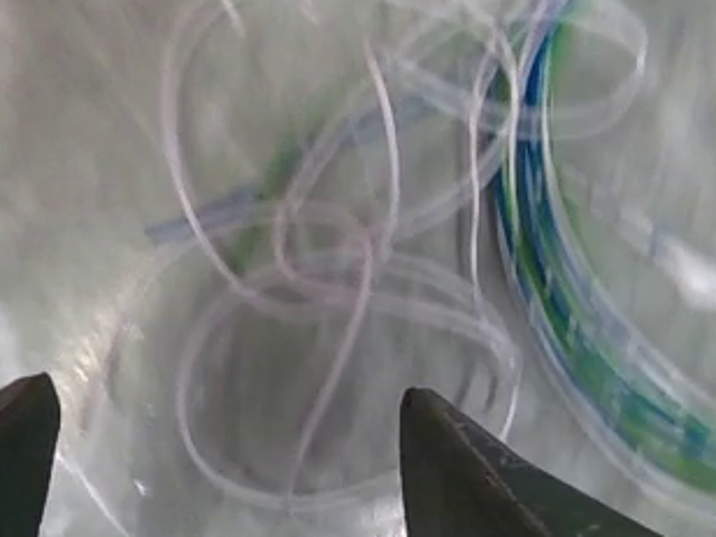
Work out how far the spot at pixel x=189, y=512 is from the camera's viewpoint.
That's 22.7 cm.
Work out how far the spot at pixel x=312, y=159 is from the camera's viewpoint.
That's 23.2 cm.
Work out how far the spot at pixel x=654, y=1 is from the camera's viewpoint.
That's 24.2 cm.
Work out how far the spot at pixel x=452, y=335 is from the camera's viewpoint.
That's 23.5 cm.
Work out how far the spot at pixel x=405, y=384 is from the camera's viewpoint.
That's 23.3 cm.
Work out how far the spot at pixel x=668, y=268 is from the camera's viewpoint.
That's 24.1 cm.
